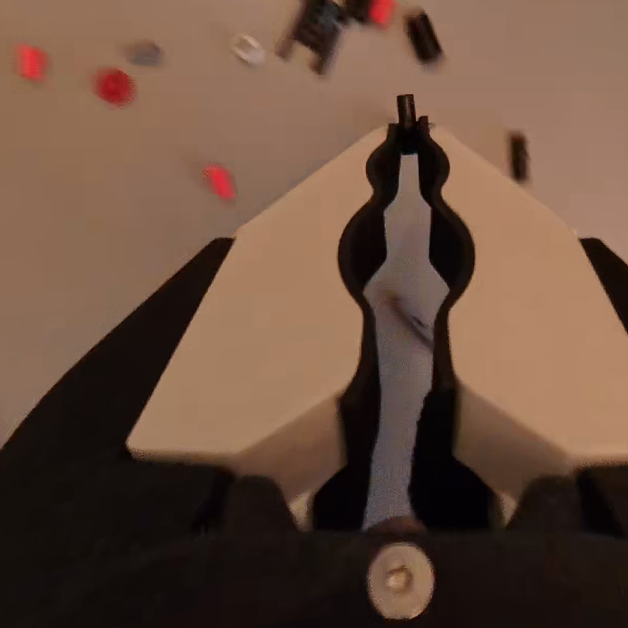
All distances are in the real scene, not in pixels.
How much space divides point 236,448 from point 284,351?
0.046 feet

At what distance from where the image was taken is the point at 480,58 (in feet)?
0.566

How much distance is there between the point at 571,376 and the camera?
0.235ft

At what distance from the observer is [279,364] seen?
0.078m

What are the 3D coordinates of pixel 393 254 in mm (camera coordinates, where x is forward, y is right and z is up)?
(186, 27, 20)

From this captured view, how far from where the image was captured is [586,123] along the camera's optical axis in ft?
0.563

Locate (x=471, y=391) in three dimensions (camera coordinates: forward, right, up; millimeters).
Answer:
(72, 20, -9)

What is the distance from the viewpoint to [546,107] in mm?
172

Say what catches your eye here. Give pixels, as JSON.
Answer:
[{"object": "small black pin", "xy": [406, 111]}]

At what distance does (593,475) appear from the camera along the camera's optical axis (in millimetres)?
63

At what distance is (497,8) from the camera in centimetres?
16.9

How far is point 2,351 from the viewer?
8.04 inches
